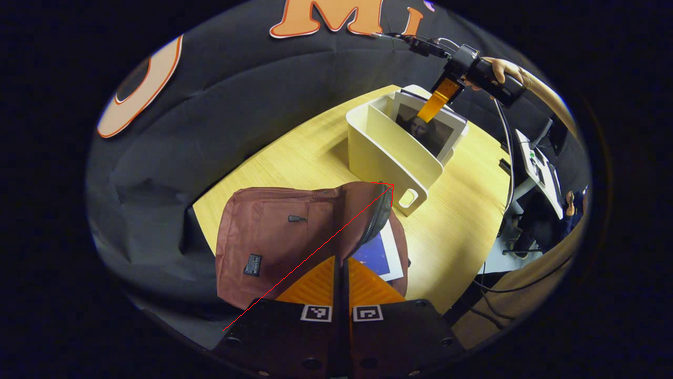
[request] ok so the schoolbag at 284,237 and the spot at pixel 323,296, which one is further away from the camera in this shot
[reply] the schoolbag at 284,237
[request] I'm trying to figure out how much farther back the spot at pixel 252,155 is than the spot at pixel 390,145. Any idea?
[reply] ~10.7 centimetres
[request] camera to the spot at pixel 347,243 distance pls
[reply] ~14.9 centimetres
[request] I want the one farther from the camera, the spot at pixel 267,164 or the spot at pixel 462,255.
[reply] the spot at pixel 267,164
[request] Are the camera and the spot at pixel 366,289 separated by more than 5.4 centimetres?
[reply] yes
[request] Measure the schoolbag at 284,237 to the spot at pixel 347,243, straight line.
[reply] ~18.2 centimetres
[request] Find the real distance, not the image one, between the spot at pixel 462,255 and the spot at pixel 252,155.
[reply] ~71.5 centimetres
